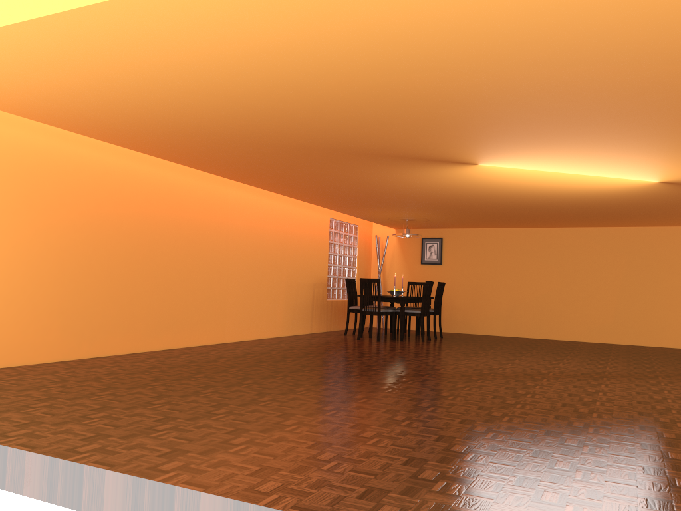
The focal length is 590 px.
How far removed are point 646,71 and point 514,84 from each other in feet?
1.92

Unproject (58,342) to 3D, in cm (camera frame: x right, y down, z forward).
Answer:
(-223, 69, 466)

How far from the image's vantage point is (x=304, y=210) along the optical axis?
8.20 m

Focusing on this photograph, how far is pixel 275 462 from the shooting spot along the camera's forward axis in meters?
2.24

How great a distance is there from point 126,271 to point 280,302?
2.67 metres

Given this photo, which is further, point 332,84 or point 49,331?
point 49,331

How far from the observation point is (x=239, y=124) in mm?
3870

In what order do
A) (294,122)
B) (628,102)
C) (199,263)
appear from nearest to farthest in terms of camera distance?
(628,102) < (294,122) < (199,263)

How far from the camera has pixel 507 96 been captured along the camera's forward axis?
3124 mm

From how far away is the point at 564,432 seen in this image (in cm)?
291

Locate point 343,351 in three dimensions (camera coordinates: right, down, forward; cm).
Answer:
(3, 101, 618)

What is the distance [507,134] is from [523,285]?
5.74 m

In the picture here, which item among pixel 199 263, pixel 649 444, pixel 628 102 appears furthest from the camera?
pixel 199 263

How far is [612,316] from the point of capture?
28.3 feet

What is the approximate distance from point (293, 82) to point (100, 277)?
2.89 metres

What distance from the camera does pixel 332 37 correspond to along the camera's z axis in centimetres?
248

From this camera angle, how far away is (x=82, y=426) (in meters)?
2.65

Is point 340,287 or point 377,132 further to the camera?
point 340,287

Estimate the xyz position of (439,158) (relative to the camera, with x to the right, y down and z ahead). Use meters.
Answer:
(0.79, -0.76, 4.66)

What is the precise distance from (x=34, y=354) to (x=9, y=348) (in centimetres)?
22

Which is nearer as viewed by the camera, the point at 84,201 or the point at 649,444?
the point at 649,444

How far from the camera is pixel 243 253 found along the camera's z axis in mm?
6900

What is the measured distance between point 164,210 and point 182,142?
56.9 inches
